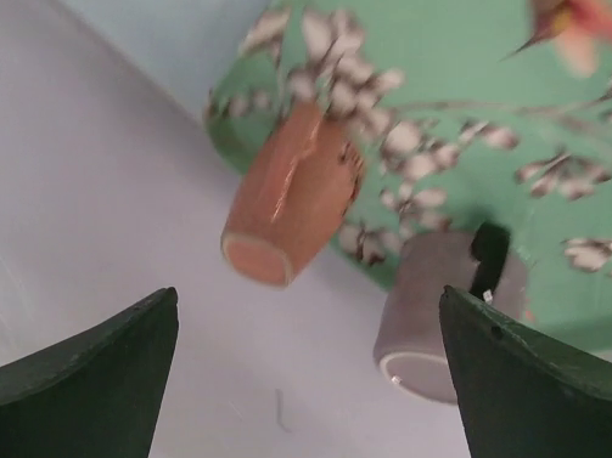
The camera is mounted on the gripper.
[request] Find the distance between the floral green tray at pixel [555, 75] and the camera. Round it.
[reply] It's about 0.21 metres away.
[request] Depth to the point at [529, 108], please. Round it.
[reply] It's 0.23 metres away.
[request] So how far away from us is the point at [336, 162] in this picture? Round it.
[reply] 0.27 metres from the camera.
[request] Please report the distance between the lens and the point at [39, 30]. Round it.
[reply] It's 0.33 metres away.
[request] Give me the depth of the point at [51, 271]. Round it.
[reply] The depth is 0.31 metres.
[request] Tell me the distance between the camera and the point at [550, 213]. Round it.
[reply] The camera is 0.27 metres from the point at [550, 213].
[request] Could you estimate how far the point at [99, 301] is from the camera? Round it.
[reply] I'd say 0.32 metres.
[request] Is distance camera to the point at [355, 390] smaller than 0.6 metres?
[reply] yes
